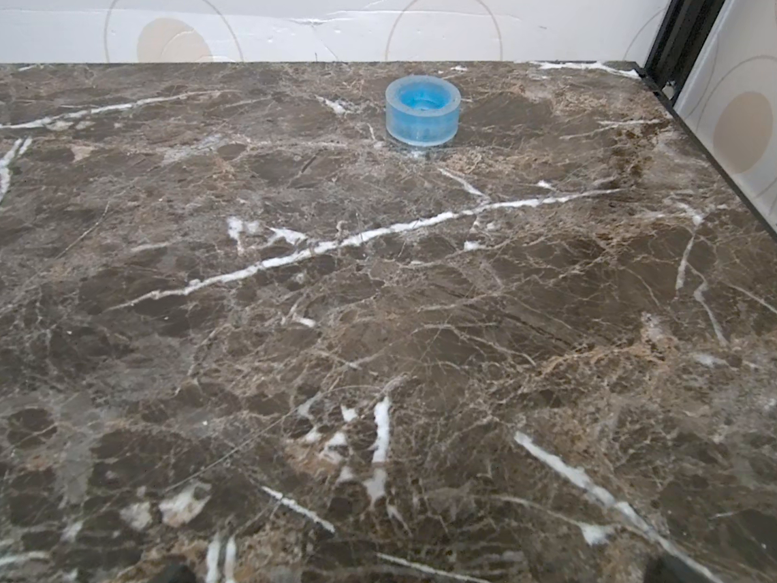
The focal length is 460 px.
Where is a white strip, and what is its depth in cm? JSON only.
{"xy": [289, 504], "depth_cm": 16.2}
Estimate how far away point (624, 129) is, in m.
0.321
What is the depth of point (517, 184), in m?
0.277
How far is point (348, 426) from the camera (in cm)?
18.0
